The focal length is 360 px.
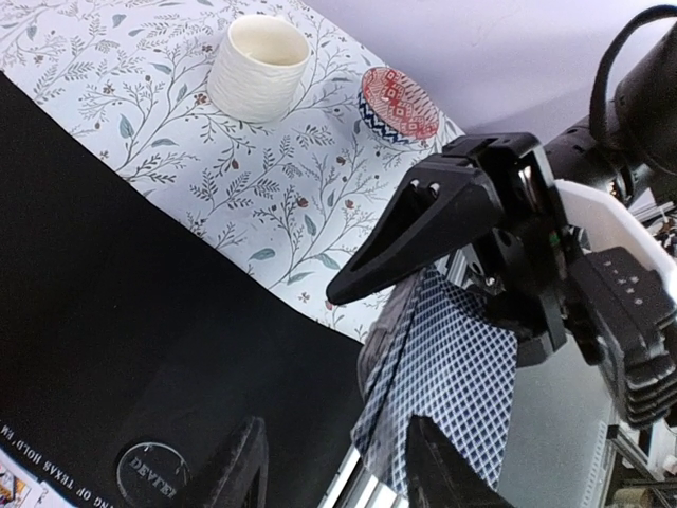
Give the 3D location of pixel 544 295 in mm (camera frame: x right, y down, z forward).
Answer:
(88, 20, 135)

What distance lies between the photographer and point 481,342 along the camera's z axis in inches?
5.39

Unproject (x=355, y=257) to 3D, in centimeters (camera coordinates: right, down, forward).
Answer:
(0.9, 0.4, 15.8)

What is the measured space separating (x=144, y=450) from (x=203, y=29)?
0.48 m

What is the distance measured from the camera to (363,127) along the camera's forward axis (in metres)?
0.45

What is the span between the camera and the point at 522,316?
153 millimetres

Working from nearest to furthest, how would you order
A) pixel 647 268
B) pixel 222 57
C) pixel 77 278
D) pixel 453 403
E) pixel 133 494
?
pixel 647 268 → pixel 453 403 → pixel 133 494 → pixel 77 278 → pixel 222 57

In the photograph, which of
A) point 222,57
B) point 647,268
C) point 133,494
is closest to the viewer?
point 647,268

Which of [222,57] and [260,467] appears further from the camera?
[222,57]

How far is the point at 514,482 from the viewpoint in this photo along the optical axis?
368 mm

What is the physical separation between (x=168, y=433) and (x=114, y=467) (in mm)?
55

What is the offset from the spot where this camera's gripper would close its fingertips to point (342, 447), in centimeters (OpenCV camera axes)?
(0.6, 12.1, 19.1)

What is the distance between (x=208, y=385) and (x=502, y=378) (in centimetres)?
22.7

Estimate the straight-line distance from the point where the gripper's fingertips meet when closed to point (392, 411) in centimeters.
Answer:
1.7

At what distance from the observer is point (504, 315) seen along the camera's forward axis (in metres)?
0.16

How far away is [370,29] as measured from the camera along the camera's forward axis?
0.54 meters

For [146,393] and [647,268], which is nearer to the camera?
[647,268]

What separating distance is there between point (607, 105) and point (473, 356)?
138 mm

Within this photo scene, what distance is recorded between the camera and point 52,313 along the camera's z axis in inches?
8.89

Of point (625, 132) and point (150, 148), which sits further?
point (150, 148)

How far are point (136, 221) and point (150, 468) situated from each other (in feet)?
0.68

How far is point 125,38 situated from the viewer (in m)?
0.34

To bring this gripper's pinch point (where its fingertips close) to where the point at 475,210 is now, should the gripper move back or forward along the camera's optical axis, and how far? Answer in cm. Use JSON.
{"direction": "forward", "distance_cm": 2.6}

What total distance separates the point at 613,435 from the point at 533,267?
687 mm

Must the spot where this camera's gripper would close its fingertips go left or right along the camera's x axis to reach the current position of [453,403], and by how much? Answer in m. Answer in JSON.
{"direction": "right", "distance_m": 0.041}

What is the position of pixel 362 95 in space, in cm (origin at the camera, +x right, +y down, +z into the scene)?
(3.2, -18.1, 39.9)

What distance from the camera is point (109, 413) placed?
0.22 meters
